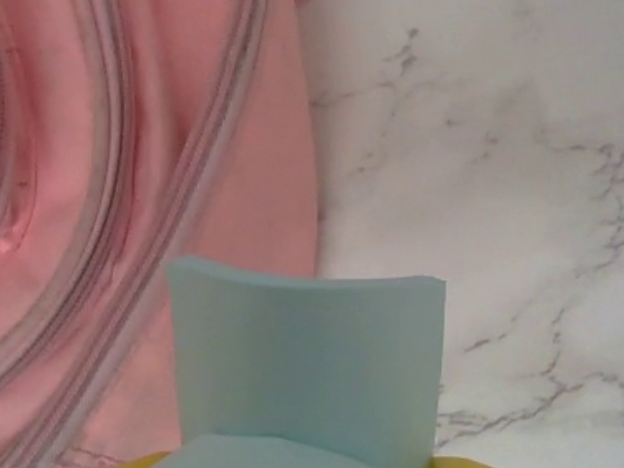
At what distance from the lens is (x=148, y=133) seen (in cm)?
18.3

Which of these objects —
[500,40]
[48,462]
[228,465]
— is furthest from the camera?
[500,40]

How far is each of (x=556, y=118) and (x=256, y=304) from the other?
6.35 inches

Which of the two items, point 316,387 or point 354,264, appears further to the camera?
point 354,264

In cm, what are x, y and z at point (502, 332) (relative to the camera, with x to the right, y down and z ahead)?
(6.1, 3.2, 21.1)

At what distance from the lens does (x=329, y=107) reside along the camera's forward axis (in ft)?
0.78

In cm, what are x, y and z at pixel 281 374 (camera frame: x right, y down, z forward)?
(-0.4, 1.7, 8.0)

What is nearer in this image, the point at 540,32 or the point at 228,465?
the point at 228,465

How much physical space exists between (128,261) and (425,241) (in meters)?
0.10

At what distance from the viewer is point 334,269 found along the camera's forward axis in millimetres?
233

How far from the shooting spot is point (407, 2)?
232 mm

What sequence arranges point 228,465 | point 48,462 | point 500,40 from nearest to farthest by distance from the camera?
point 228,465, point 48,462, point 500,40

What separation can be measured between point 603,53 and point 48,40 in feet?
0.55

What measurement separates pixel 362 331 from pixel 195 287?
22 mm

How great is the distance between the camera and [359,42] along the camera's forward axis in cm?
23.7

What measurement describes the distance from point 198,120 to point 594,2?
0.13 m

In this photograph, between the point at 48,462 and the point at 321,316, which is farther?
the point at 48,462

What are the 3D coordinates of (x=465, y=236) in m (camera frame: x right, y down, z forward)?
(0.051, 0.001, 0.218)

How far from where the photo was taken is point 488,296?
214 millimetres

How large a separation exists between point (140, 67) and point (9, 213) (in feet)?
0.18

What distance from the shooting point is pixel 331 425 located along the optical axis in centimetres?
7.9

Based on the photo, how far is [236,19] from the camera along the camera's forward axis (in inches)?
7.41

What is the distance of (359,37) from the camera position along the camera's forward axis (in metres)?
0.24
